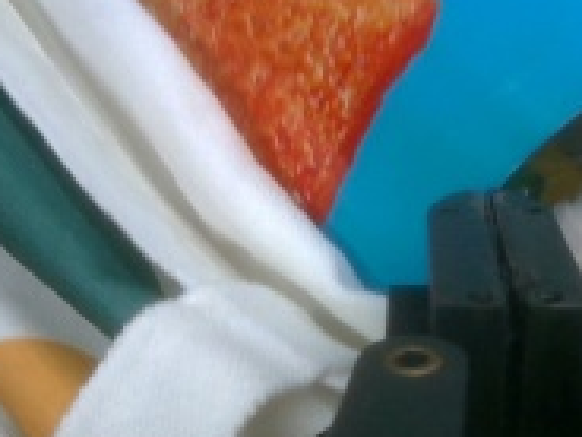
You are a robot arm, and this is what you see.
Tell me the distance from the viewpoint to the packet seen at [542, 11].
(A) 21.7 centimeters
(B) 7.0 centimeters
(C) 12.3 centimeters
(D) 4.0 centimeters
(C)
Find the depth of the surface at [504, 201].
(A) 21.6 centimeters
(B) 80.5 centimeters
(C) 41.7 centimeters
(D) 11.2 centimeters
(D)
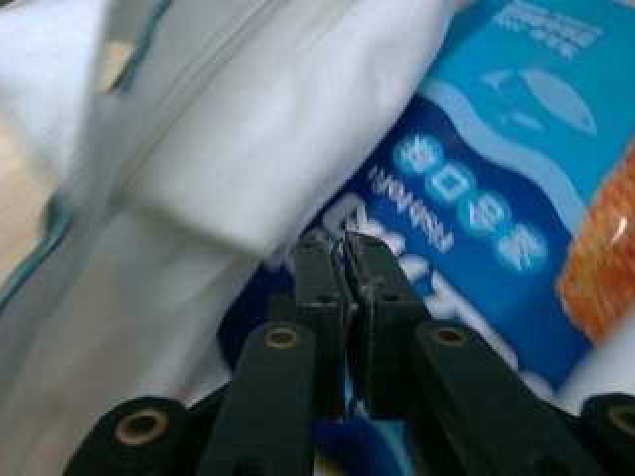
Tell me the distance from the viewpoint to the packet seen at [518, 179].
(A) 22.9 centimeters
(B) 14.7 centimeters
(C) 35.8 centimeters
(B)
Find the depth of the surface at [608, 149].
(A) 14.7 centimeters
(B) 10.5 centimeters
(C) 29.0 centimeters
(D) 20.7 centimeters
(A)
